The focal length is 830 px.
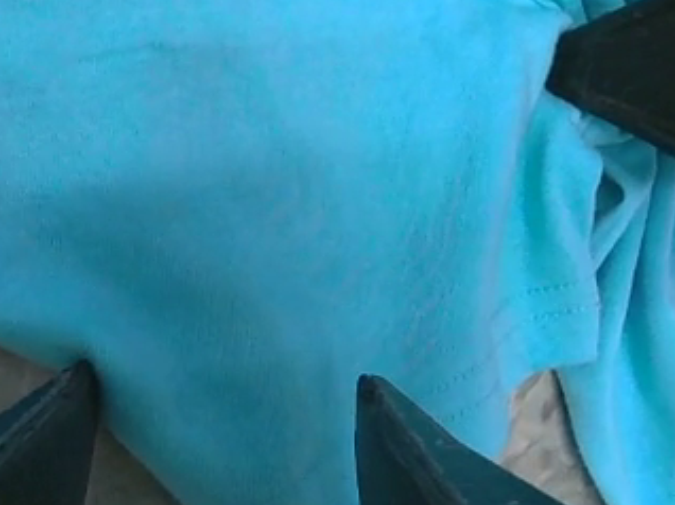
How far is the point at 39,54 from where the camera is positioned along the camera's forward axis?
0.460ft

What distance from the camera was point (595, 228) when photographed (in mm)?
213

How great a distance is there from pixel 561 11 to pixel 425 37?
0.036 meters

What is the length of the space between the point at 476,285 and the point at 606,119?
47 millimetres

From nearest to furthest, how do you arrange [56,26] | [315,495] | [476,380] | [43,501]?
[43,501] → [56,26] → [315,495] → [476,380]

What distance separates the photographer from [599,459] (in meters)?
0.219

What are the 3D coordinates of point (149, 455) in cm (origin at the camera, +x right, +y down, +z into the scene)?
(-3.5, 3.8, 15.0)

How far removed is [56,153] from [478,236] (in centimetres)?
9.3

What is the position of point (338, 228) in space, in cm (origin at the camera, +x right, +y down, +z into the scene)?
(0.0, -0.5, 17.1)

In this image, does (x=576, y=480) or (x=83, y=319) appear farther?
(x=576, y=480)

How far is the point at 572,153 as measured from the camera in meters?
0.200

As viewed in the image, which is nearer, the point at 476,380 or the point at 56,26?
the point at 56,26

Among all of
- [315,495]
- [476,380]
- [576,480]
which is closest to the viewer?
[315,495]

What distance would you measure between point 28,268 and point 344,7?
82mm

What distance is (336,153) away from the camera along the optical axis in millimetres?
170

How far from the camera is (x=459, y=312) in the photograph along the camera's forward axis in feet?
0.607

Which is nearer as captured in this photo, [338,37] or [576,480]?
[338,37]

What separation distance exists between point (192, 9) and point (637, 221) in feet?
0.424

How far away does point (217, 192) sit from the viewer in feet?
0.512

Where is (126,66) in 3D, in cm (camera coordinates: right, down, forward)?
(-3.8, -3.3, 14.8)

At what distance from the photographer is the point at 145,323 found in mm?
149

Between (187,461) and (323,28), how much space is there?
0.089 meters

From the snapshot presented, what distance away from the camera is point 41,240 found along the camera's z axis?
0.458 ft
